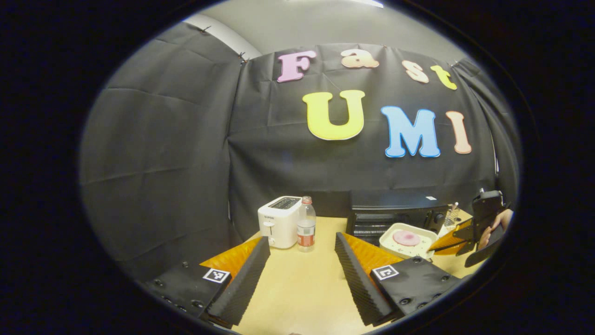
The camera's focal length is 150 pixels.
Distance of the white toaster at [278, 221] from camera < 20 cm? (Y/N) N
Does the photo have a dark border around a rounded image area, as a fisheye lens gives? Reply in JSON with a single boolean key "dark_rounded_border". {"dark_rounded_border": true}
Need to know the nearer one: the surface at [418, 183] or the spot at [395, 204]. The spot at [395, 204]
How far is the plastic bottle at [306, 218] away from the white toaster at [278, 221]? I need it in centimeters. 9.6 cm
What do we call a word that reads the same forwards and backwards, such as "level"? A word that reads the same in both directions is called a palindrome.
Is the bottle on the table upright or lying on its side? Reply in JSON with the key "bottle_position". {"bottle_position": "upright"}
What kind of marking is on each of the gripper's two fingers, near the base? A black-and-white square marker
